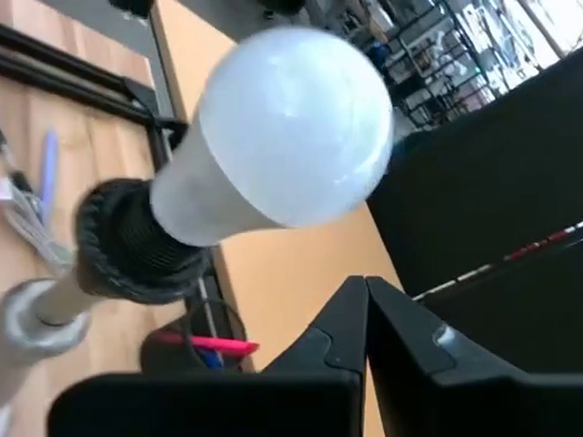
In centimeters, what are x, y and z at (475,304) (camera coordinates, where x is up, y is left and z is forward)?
(-25.0, -53.7, 110.0)

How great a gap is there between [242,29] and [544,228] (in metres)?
2.97

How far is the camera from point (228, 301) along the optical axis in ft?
2.09

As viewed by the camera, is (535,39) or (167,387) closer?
(167,387)

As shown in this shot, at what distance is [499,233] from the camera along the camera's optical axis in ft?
3.61

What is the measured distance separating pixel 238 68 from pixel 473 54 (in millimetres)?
5183

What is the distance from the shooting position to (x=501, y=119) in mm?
1166

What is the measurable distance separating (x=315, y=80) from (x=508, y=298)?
3.764ft

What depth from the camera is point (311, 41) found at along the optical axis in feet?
0.37

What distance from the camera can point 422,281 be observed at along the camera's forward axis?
121.1 centimetres

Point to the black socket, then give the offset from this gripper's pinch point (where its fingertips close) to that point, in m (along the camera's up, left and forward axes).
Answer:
(130, 243), offset (0.010, 0.079, 0.043)

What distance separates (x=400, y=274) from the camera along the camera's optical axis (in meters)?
1.26

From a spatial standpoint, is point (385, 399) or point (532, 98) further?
point (532, 98)

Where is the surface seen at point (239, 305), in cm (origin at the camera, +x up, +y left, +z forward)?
(-13.8, 8.0, 63.3)

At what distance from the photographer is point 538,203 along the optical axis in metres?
1.05

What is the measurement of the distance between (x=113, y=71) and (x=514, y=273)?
1.07 meters

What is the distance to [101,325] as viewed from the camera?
0.47 m

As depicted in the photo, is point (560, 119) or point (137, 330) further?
point (560, 119)
